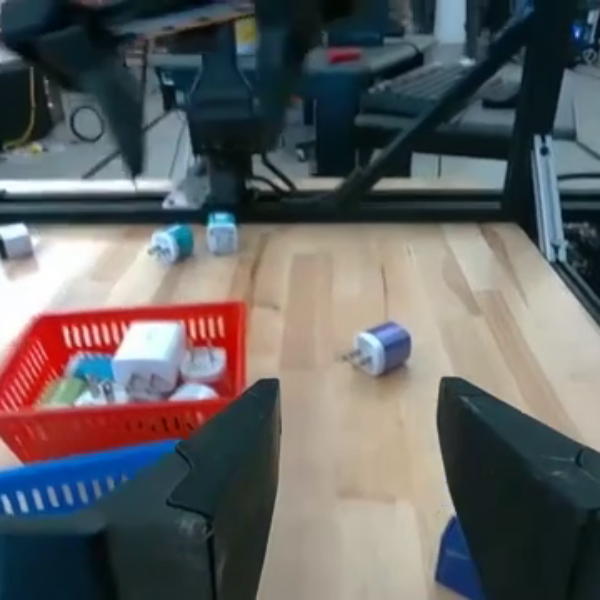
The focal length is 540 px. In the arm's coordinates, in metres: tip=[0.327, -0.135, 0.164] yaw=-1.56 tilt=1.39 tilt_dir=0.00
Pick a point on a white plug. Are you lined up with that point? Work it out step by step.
White plug: at (147, 359)
Going straight down, the gripper lands: below the image
Gap right in the image ≈ -0.116 m
Gap up in the image ≈ 0.197 m
Image right, in the arm's axes = (cos(yaw), sin(yaw)) = (cos(-1.56), sin(-1.56)) = (0.011, -1.000)
Image up, in the arm's axes = (-sin(yaw), cos(yaw)) = (1.000, 0.011)
Move = gap right * image right + gap up * image up = -0.116 * (0.011, -1.000) + 0.197 * (1.000, 0.011) = (0.196, 0.118) m
Goal = tip + move = (0.327, -0.135) + (0.196, 0.118) = (0.523, -0.017) m
Distance to move = sqrt(0.196^2 + 0.118^2) = 0.229 m
Lined up (within 0.02 m)? 0.229 >= 0.02, so no
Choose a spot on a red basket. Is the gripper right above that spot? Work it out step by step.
Red basket: at (44, 434)
Going straight down, the gripper lands: below the image
Gap right in the image ≈ -0.167 m
Gap up in the image ≈ 0.150 m
Image right, in the arm's axes = (cos(yaw), sin(yaw)) = (cos(-1.56), sin(-1.56)) = (0.011, -1.000)
Image up, in the arm's axes = (-sin(yaw), cos(yaw)) = (1.000, 0.011)
Move = gap right * image right + gap up * image up = -0.167 * (0.011, -1.000) + 0.150 * (1.000, 0.011) = (0.148, 0.169) m
Goal = tip + move = (0.327, -0.135) + (0.148, 0.169) = (0.475, 0.034) m
Distance to move = sqrt(0.148^2 + 0.169^2) = 0.225 m
Lined up (within 0.02 m)? 0.225 >= 0.02, so no
